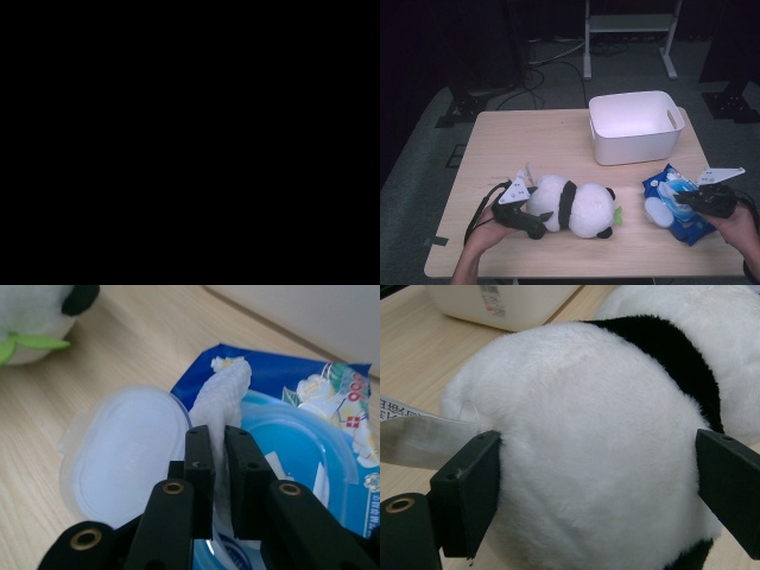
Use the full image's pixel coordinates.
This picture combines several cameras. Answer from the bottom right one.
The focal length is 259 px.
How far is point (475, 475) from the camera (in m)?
0.066
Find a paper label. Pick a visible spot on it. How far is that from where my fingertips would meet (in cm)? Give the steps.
Where the fingertips would meet: at (598, 444), depth ≈ 11.4 cm
Paper label: at (390, 428), depth ≈ 8.7 cm
Ahead = object depth - fingertip depth = 8.7 - 11.4 = -2.7 cm
Right of the fingertips ≈ -7.3 cm
Down from the fingertips ≈ -0.7 cm
Straight-line distance = √(ahead² + right² + down²) = √((-2.7)² + (-7.3)² + (-0.7)²) = 7.8 cm
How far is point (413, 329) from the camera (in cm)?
33.8
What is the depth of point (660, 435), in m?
0.085
